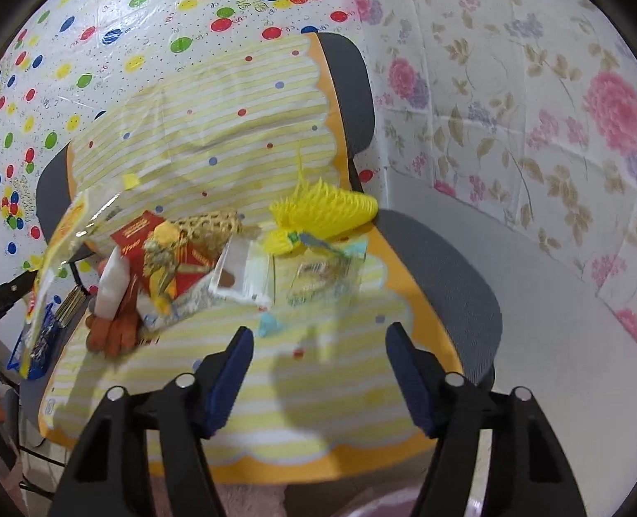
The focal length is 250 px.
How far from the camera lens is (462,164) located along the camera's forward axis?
17.41 inches

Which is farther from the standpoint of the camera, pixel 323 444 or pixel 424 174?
pixel 424 174

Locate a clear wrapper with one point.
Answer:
(319, 279)

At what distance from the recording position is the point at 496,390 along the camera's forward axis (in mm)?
506

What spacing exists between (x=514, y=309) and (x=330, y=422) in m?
0.481

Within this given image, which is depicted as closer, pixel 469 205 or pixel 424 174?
pixel 469 205

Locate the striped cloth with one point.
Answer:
(241, 404)

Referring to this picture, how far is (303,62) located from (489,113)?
13.13 inches

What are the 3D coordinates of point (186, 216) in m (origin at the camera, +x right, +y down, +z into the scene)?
(-0.243, -0.080, 0.420)

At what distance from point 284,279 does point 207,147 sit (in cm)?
26.5

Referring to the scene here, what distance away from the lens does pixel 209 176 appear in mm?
393

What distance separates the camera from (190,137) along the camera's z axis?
0.356m

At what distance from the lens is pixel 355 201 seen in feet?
1.101

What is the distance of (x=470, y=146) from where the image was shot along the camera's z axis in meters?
0.400

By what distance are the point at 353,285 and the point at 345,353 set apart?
0.086 m

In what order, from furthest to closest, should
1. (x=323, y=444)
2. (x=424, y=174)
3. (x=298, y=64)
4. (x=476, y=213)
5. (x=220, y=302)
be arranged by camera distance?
1. (x=424, y=174)
2. (x=476, y=213)
3. (x=298, y=64)
4. (x=220, y=302)
5. (x=323, y=444)

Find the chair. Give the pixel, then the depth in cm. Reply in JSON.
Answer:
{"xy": [455, 270], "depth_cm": 24.3}

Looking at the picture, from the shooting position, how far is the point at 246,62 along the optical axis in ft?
1.100

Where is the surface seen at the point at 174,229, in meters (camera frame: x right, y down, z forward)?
(-0.193, -0.040, 0.303)

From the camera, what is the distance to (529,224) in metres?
0.330
